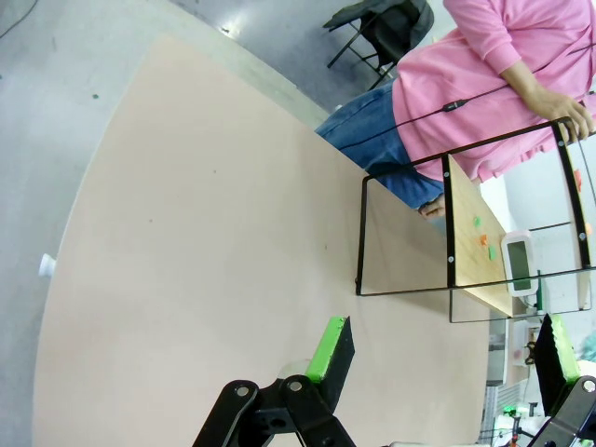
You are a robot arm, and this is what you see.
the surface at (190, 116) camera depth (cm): 40.1
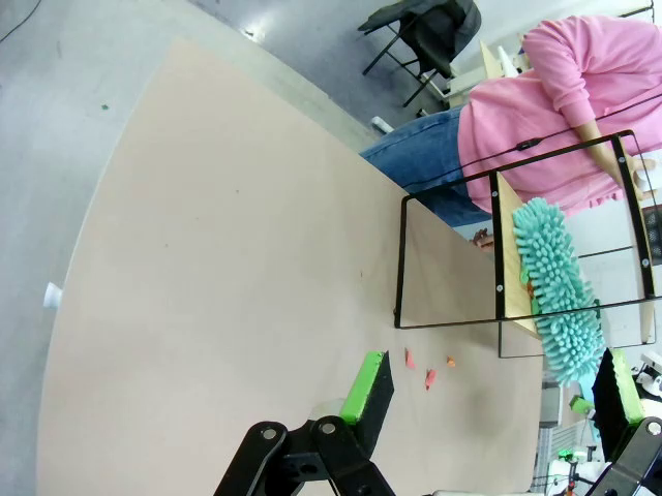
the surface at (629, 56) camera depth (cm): 47.2
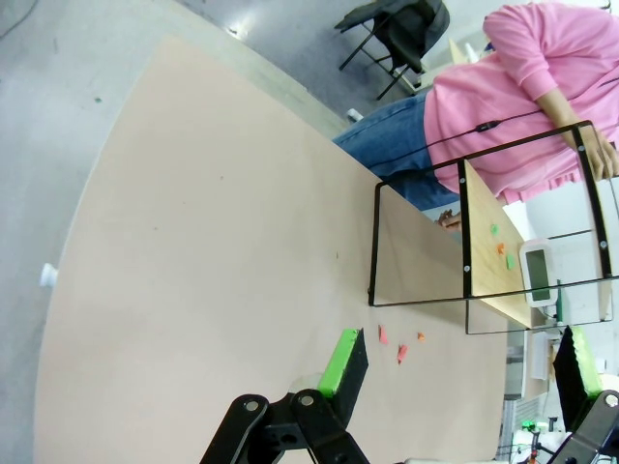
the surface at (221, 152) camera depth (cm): 42.0
